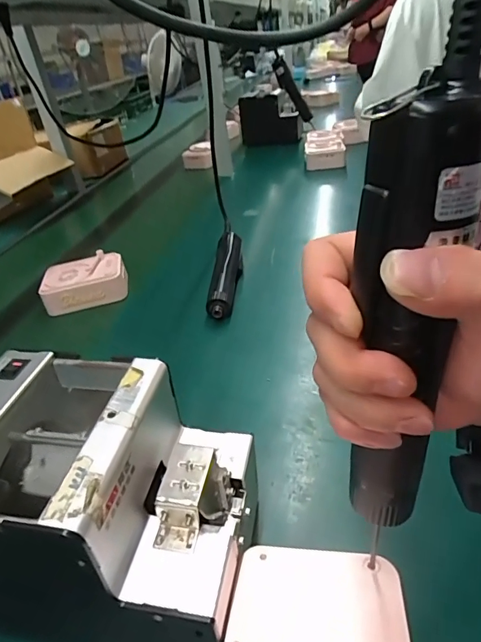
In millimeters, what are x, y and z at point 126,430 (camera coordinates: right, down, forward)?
(-65, 62, 248)

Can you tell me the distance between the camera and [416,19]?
0.846 meters

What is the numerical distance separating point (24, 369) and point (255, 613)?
0.210 metres

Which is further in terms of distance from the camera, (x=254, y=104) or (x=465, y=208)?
(x=254, y=104)

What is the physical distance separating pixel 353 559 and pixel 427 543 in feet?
0.382

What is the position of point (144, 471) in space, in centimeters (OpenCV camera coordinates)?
(-6.4, 10.1, 29.4)

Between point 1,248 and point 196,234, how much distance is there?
52.9 centimetres

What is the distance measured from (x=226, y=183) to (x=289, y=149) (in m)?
0.415

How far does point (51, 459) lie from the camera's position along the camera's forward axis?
0.273 metres

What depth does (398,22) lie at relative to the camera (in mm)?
833

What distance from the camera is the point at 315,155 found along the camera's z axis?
42.35 inches

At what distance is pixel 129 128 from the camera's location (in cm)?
229.5

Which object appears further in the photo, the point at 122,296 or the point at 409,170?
the point at 122,296

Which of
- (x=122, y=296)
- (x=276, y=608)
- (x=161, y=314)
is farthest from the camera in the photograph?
(x=161, y=314)

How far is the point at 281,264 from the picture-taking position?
27.56 inches

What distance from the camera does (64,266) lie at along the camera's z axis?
707 mm

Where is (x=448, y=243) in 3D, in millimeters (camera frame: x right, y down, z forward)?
(68, -25, 144)

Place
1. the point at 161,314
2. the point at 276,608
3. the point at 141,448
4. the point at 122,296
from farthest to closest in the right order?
the point at 161,314 > the point at 122,296 > the point at 141,448 > the point at 276,608

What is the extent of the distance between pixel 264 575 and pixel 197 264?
112.8cm

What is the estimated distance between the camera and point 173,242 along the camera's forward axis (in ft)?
4.380

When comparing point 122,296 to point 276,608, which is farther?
point 122,296

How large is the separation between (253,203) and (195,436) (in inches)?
31.83

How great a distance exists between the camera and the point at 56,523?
7.95 inches
